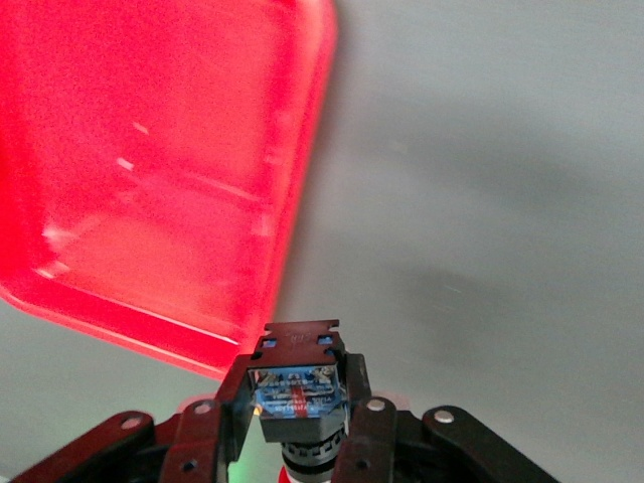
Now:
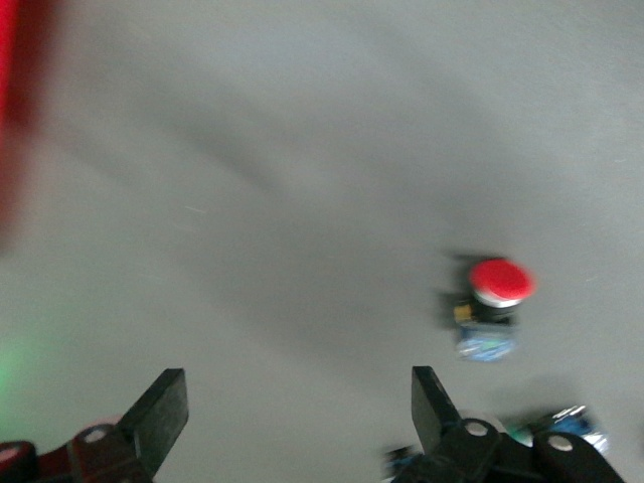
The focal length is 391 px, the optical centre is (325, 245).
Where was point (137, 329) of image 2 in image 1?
hidden
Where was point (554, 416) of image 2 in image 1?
out of view
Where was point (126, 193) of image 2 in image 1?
[391, 294]
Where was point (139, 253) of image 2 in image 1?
[403, 345]
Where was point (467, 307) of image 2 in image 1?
out of view
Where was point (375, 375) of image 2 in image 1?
out of view
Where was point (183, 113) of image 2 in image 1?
[452, 209]
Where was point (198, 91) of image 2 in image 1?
[469, 186]
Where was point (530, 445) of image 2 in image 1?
on the gripper
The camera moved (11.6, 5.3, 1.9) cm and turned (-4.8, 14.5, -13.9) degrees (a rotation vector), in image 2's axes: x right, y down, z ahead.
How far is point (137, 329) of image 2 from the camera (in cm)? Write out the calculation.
Same point in image 1: hidden, so can't triangulate
Estimated depth ≈ 37.0 cm
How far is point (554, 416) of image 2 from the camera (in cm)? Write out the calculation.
Same point in image 1: out of view, so can't triangulate
Estimated depth ≈ 36.4 cm
